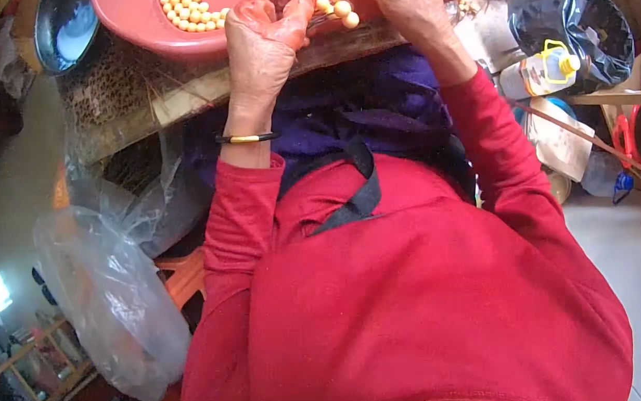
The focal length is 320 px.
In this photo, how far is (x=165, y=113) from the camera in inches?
14.27

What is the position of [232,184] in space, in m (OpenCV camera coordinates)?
(-0.082, -0.013, 0.294)

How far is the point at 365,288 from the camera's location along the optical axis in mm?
226

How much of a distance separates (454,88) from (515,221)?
5.50 inches

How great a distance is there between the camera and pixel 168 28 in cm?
31.1

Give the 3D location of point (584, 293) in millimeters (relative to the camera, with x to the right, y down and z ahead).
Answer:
(184, 76, 164)

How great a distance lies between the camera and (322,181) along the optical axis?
357 millimetres

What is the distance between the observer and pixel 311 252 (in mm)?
280

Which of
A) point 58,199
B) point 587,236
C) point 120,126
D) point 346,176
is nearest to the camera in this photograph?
point 346,176

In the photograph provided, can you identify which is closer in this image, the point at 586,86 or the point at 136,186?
the point at 586,86

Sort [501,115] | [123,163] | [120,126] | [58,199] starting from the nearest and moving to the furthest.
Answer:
[501,115] < [120,126] < [123,163] < [58,199]

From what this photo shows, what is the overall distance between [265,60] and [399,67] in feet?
0.663

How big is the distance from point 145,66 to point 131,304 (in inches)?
19.95

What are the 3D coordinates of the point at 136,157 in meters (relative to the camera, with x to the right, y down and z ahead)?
(-0.457, -0.091, 0.693)

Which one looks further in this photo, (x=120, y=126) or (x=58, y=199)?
(x=58, y=199)

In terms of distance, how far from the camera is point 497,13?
665 millimetres

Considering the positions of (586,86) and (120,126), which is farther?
(586,86)

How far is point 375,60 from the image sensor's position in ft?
1.231

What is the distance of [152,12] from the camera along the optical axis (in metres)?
0.298

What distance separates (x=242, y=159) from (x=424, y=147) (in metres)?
0.224

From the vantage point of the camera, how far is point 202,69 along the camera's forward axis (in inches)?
13.44

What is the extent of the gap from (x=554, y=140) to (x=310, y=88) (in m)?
0.564

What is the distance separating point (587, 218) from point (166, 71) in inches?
30.43
